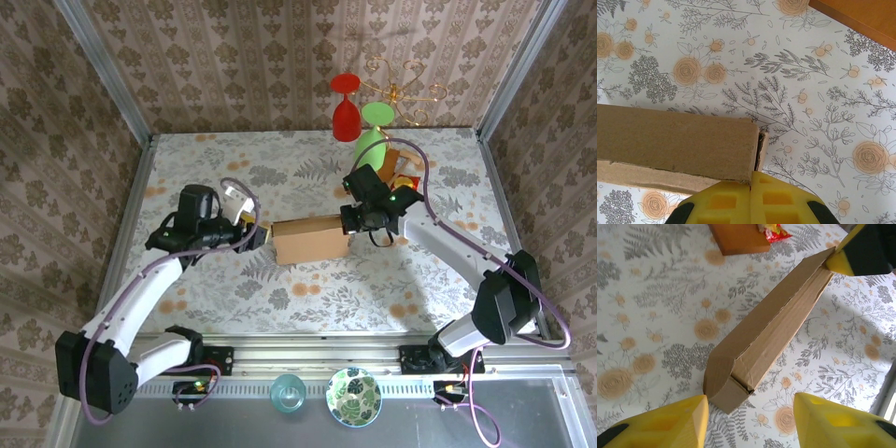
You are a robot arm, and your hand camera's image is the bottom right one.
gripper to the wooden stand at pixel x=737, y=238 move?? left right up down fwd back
2.7 centimetres to the left, 9.3 centimetres up, 39.2 centimetres forward.
